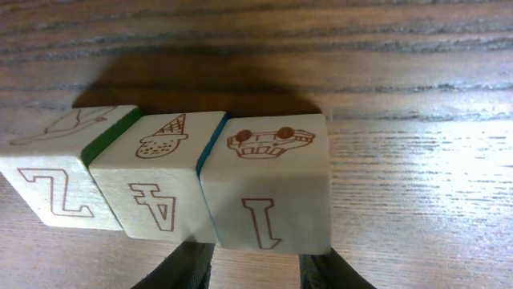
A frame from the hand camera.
Question: Which way do you tap the cube seen at (46,157), left or right in this view, to close the gap between it and the pale block seen at (266,172)?
Answer: right

Question: As seen from the camera, a string stretched from the cube seen at (46,157) to the gripper would run in which direction, right or left?
Answer: right

